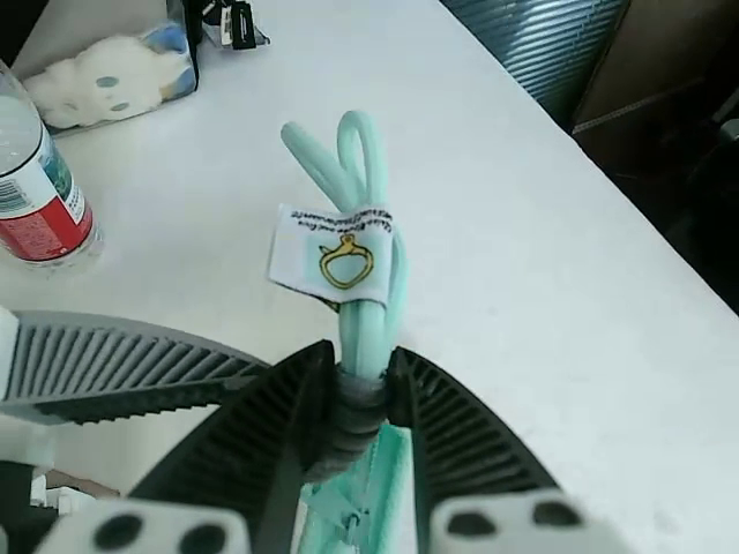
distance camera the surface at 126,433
Around 337 mm.
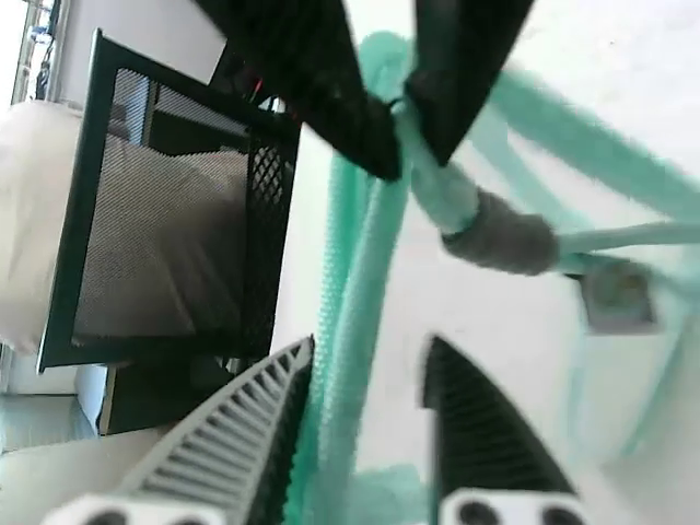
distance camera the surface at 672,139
Around 230 mm.
